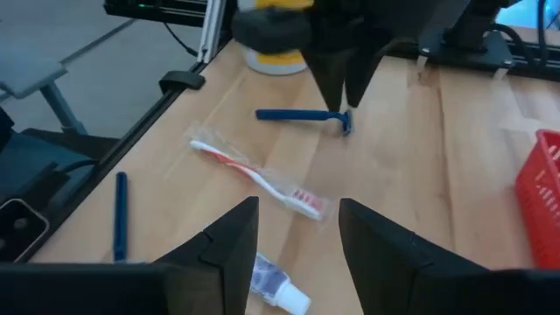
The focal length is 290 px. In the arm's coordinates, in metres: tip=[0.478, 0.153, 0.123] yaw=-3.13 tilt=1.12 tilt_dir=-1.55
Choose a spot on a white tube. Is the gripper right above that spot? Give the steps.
White tube: at (273, 286)
Spot straight below the gripper: (295, 301)
Offset right in the picture ≈ -0.015 m
Offset up in the picture ≈ 0.010 m
Picture right, in the arm's axes = (cos(yaw), sin(yaw)) = (cos(-3.13), sin(-3.13)) = (-1.000, -0.012)
Picture up, in the arm's axes = (-sin(yaw), cos(yaw)) = (0.012, -1.000)
Move = offset right × picture right + offset up × picture up = -0.015 × (-1.000, -0.012) + 0.010 × (0.012, -1.000) = (0.015, -0.010) m
New position = tip + move = (0.478, 0.153) + (0.015, -0.010) = (0.493, 0.143) m
Distance to move = √(0.015² + (-0.010)²) = 0.018 m
Lined up (within 0.02 m)? 0.018 < 0.02, so yes
